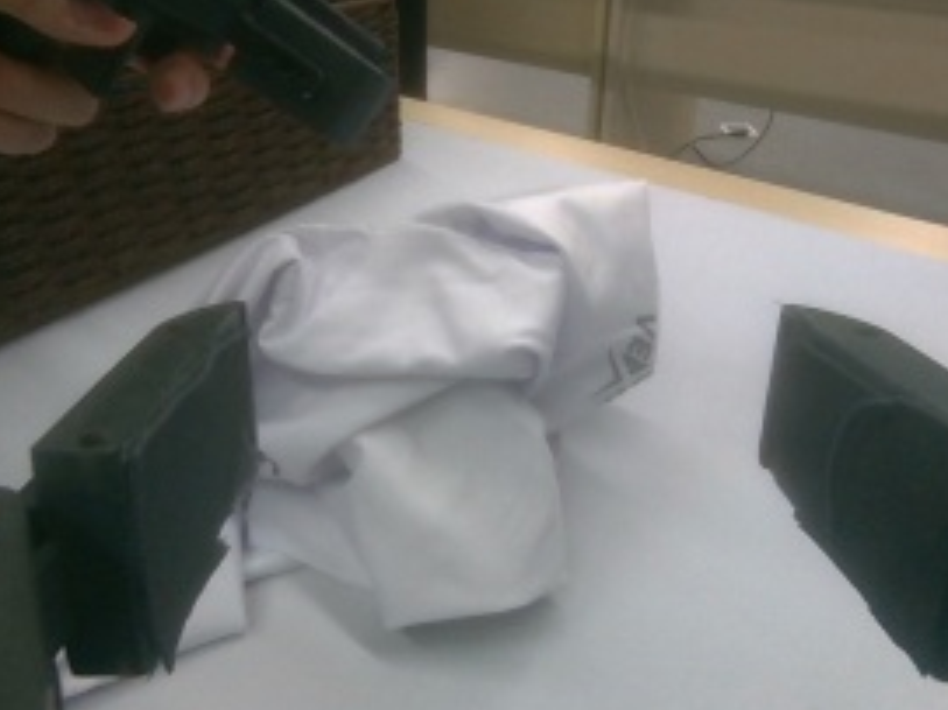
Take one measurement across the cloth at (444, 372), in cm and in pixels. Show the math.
Real span: about 12.4 cm
Edge pixels: (426, 215), (472, 614)
Span in the image = sqrt((472 - 426)^2 + (614 - 215)^2) = 402 px
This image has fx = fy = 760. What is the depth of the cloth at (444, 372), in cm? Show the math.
Depth = focal length * real span / span in the image = 760 * 12.4 / 402 = 23.4 cm
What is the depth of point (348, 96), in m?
0.203
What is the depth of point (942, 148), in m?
1.737
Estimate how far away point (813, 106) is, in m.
1.552
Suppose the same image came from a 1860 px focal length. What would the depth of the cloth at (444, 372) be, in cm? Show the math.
Depth = focal length * real span / span in the image = 1860 * 12.4 / 402 = 57.4 cm
